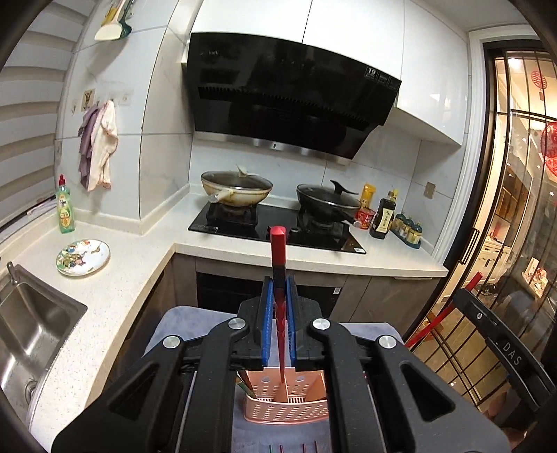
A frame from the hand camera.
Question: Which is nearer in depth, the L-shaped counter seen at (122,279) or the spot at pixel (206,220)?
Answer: L-shaped counter seen at (122,279)

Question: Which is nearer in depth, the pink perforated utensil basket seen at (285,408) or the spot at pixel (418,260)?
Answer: pink perforated utensil basket seen at (285,408)

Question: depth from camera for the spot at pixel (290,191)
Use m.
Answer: 1.271

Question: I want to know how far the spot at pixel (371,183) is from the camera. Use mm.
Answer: 1289

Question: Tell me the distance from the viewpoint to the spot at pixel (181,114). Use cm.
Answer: 83.1

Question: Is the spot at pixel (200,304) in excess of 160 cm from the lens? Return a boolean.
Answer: False

